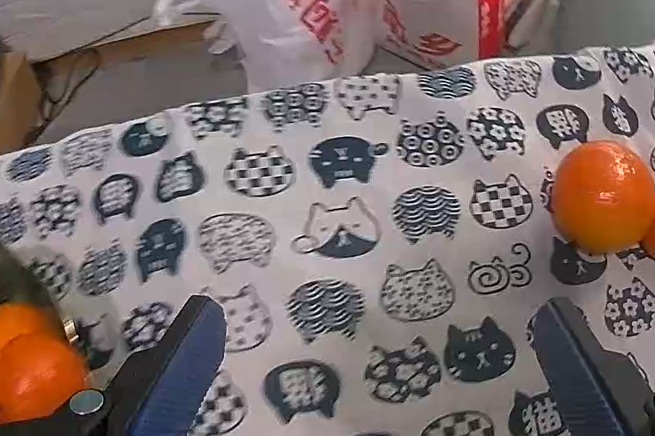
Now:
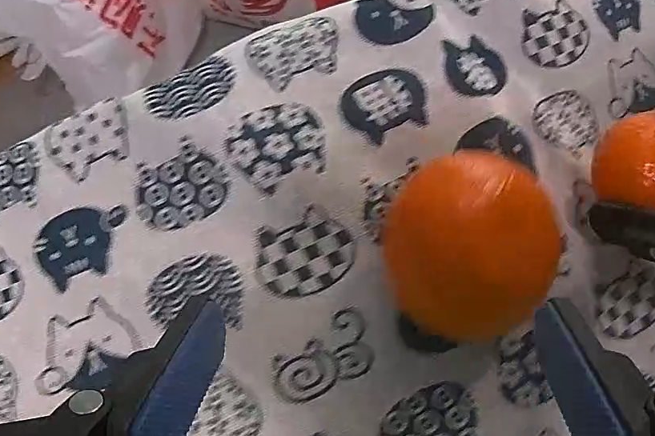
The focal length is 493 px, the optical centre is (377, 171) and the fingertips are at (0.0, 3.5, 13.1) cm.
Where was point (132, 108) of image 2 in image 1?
[406, 83]
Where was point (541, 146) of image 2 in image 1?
[652, 175]
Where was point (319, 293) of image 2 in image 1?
[506, 229]
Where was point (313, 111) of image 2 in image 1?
[520, 118]
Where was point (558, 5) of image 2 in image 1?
out of view
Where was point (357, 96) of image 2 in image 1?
[548, 116]
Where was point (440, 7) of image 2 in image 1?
[604, 73]
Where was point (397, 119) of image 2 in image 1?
[569, 136]
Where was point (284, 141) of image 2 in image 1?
[502, 130]
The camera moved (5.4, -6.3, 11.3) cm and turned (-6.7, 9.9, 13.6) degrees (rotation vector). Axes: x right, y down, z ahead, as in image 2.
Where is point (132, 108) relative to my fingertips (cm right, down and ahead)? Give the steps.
Match in image 1: (406, 83)
Lens distortion: too large to triangulate
Estimated depth ≈ 19.6 cm
Right of the camera ≈ -10.7 cm
Down from the camera ≈ -2.8 cm
From the fingertips = (right, down, depth) - fingertips = (-10.7, -2.8, 19.6) - (0.0, 3.5, 13.1) = (-10.7, -6.3, 6.5) cm
Between the fingers? no
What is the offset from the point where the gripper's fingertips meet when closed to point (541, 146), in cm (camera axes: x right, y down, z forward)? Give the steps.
Match in image 1: (652, 175)
Lens distortion: too large to triangulate
Estimated depth ≈ 22.9 cm
Right of the camera ≈ 8.0 cm
Down from the camera ≈ -1.2 cm
From the fingertips = (right, down, depth) - fingertips = (8.0, -1.2, 22.9) - (0.0, 3.5, 13.1) = (8.0, -4.7, 9.8) cm
Between the fingers? no
